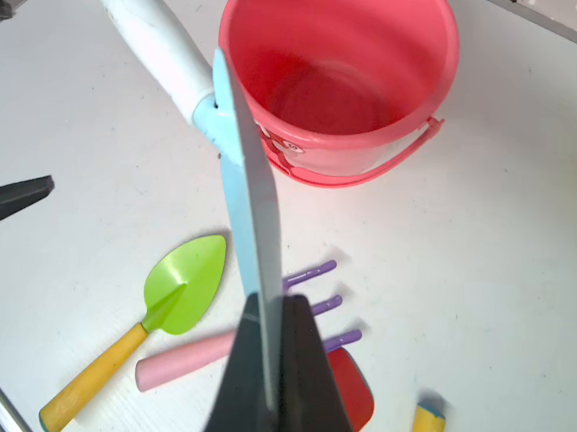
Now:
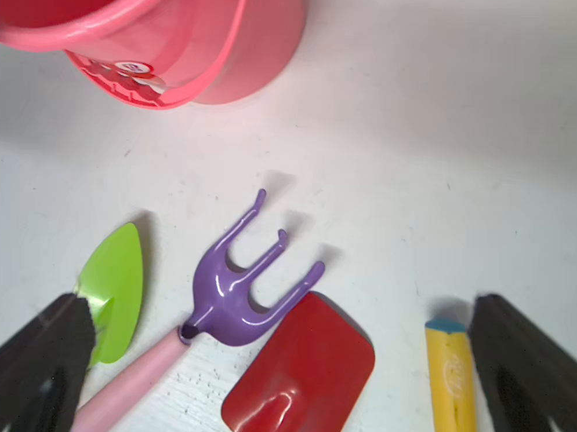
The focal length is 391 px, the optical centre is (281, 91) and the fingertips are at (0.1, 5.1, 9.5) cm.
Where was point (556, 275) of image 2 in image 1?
[508, 406]
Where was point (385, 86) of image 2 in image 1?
[436, 227]
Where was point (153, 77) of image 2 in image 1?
[293, 154]
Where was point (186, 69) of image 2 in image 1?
[315, 159]
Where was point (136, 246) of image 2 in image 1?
[221, 256]
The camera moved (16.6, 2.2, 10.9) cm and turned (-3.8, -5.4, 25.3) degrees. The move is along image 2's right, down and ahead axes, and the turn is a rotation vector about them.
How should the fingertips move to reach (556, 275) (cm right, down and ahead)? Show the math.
Match in image 1: (508, 406)
Lens distortion: small, but non-square pixels can throw off triangulation
Depth ≈ 24.4 cm
Right of the camera ≈ 17.2 cm
Down from the camera ≈ 10.8 cm
From the fingertips = (right, down, depth) − fingertips = (17.2, 10.8, 24.4) − (0.1, 5.1, 9.5) = (17.1, 5.7, 14.9) cm
Between the fingers? no
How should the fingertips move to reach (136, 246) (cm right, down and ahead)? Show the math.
Match in image 1: (221, 256)
Lens distortion: small
Without the rotation = (221, 256) rotated by (3.8, 5.4, -25.3) degrees = (327, 228)
Disparity in x = 327 − 136 = 191 px
Pixels from centre = 327 − 281 = 46 px
Depth = (focal length × move right − pixels from centre × move ahead) ÷ disparity = (391 × 16.6 − 46 × 10.9) ÷ 191 = (6490.6 − 501.4) ÷ 191 = 5989.2 ÷ 191 = 31.4 cm
Right of the camera ≈ -11.7 cm
Down from the camera ≈ 11.7 cm
From the fingertips = (right, down, depth) − fingertips = (-11.7, 11.7, 31.4) − (0.1, 5.1, 9.5) = (-11.8, 6.6, 21.9) cm
Between the fingers? no
